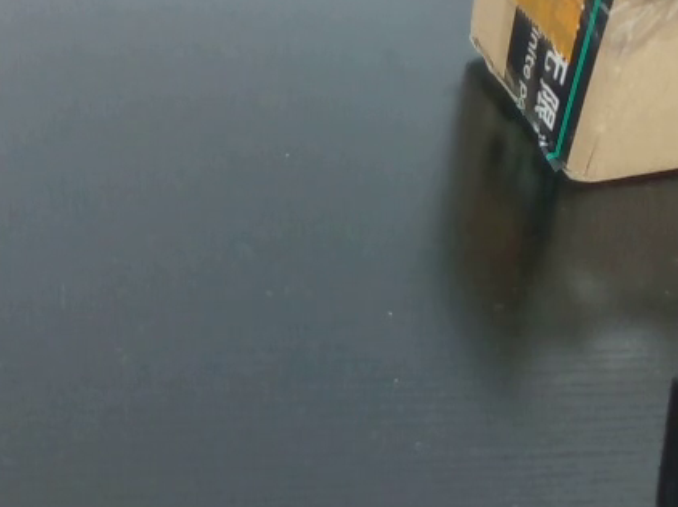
Input: Given 60 cm, is the spot at (548, 493) nearer the camera than that?
Output: Yes.
Input: What is the depth value of the spot at (102, 140)? Answer in a sentence.
Output: The distance from the camera to the spot at (102, 140) is 39.6 cm.
Input: Which lies at the greater depth: the spot at (349, 114) or the spot at (564, 37)? Answer in a sentence.
Output: Between the spot at (349, 114) and the spot at (564, 37), the object deeper in the scene is the spot at (349, 114).
Input: Camera distance of the spot at (367, 243)? Answer in a sentence.
Output: Looking through the camera, the spot at (367, 243) is about 35.2 cm away.
Input: What's the distance from my viewpoint to the spot at (325, 270)? Answer in a sentence.
Output: Seen from the camera, the spot at (325, 270) lies at a depth of 34.1 cm.
